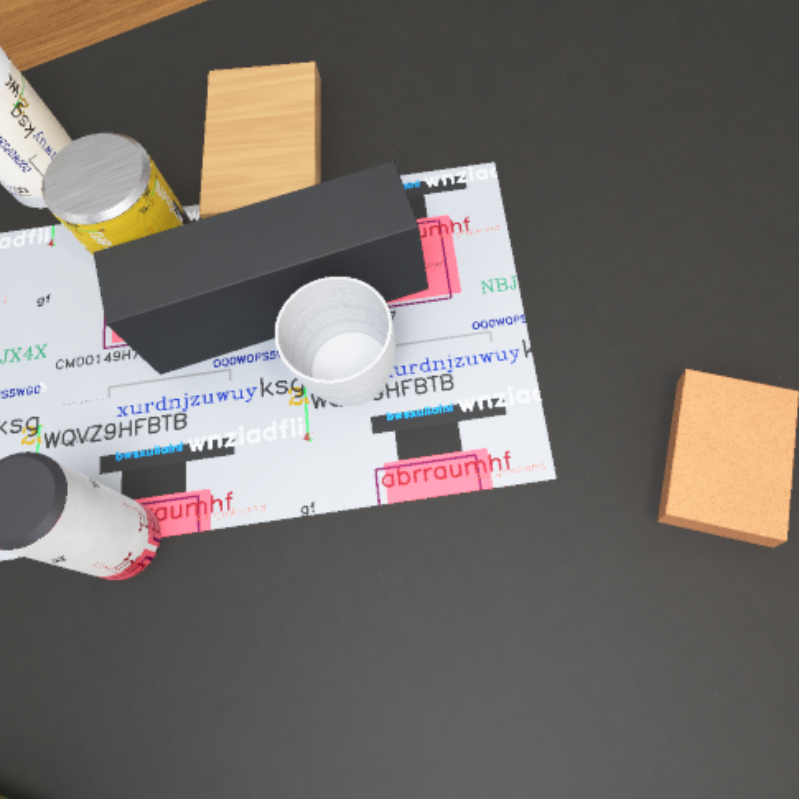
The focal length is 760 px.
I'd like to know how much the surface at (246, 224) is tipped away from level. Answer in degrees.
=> 0
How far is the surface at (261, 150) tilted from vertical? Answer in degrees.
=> 90
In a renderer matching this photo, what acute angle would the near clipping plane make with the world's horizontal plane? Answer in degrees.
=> 21
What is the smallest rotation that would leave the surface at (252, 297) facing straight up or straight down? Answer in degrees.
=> 90
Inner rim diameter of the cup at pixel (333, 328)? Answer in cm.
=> 7
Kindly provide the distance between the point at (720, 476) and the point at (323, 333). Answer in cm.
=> 29
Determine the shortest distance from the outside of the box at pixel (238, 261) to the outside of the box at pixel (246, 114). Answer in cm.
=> 3
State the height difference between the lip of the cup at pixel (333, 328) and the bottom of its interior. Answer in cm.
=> 7
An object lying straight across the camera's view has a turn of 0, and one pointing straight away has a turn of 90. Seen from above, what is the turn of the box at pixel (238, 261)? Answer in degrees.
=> 17
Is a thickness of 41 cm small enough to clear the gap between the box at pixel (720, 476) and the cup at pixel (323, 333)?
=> No
